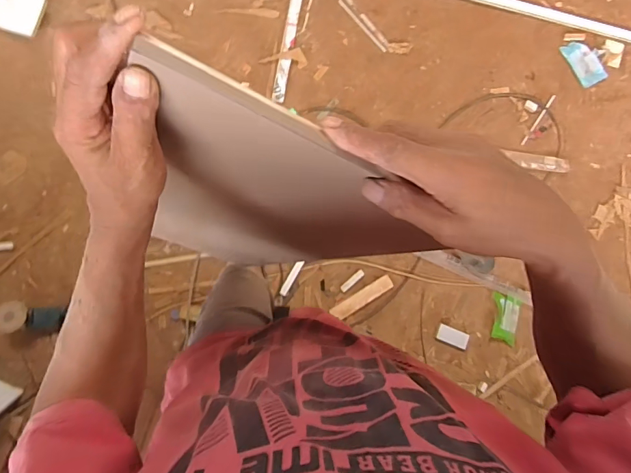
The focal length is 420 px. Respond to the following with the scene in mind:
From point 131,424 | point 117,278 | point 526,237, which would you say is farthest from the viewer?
point 131,424

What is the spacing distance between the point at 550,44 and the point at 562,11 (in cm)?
14.2

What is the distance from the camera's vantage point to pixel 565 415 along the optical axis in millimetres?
325

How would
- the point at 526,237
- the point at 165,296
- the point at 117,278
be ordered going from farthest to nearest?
the point at 165,296, the point at 117,278, the point at 526,237

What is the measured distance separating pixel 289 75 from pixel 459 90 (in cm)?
60.7

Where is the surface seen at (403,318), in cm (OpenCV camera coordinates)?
(29.1, 27.4, 139.8)

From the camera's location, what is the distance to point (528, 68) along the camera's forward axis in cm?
156.1

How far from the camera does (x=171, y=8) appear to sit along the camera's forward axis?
1420 mm

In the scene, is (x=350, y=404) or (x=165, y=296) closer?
(x=350, y=404)

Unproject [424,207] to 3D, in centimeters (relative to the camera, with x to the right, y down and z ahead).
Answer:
(6.6, -1.8, 25.5)

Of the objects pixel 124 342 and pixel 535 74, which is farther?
pixel 535 74

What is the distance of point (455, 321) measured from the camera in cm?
144.2

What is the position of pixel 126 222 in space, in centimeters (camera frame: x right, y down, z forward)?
(-12.6, -0.9, 28.0)

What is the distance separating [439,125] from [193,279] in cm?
98.6

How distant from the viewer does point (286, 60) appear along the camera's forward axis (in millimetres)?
1439

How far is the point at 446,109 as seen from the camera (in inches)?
58.60

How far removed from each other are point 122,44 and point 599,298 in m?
0.318

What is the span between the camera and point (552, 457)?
286 millimetres

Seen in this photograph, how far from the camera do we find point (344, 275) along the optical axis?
1384 mm

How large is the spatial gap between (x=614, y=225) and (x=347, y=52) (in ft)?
3.818

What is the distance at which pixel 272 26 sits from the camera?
57.51 inches

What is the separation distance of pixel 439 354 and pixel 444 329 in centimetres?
8.1

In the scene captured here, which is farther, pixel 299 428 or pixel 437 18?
pixel 437 18
